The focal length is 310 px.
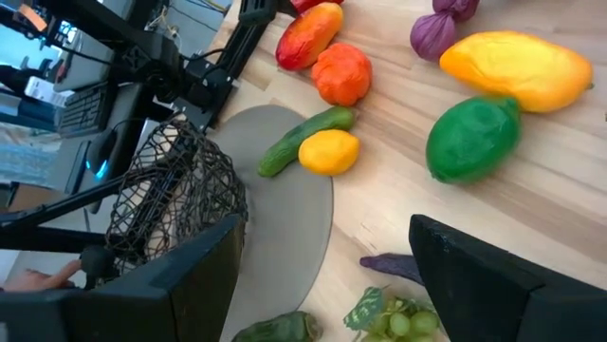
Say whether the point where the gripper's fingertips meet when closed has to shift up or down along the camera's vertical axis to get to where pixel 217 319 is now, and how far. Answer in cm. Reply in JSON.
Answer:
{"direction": "down", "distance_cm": 2.1}

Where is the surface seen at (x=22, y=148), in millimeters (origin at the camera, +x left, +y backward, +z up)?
(3391, -3710, 305)

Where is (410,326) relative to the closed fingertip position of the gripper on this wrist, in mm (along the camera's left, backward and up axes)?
(-86, -157, -115)

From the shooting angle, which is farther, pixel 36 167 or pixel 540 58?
pixel 36 167

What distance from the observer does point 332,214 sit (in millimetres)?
387

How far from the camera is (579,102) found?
0.850ft

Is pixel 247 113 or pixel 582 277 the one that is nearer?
pixel 582 277

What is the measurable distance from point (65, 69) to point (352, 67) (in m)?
1.159

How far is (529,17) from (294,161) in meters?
0.311

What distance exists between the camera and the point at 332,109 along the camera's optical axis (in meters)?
0.401

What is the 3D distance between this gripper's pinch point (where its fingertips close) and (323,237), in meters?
0.283

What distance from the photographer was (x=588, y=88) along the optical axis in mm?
243

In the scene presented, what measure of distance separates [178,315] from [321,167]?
1.018ft

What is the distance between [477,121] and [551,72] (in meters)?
0.067

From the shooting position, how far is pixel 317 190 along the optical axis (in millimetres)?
411

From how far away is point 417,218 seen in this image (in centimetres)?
10.4

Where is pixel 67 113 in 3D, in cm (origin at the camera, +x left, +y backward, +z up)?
(81.3, -106.4, 21.0)

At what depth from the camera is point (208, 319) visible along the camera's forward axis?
7.6 centimetres

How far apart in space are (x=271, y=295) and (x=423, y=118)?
0.295 m

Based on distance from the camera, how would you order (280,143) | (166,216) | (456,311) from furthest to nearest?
(166,216), (280,143), (456,311)

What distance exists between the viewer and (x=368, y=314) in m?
0.272

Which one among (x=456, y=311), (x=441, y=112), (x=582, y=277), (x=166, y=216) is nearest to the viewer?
(x=456, y=311)

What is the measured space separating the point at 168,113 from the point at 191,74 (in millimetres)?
337

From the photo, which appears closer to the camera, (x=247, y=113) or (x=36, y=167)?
(x=247, y=113)

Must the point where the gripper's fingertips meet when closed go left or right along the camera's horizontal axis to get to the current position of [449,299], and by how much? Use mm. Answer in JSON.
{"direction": "right", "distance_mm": 30}

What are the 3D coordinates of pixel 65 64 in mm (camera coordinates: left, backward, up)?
(838, -1087, 391)

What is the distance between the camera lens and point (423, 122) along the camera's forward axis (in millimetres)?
342
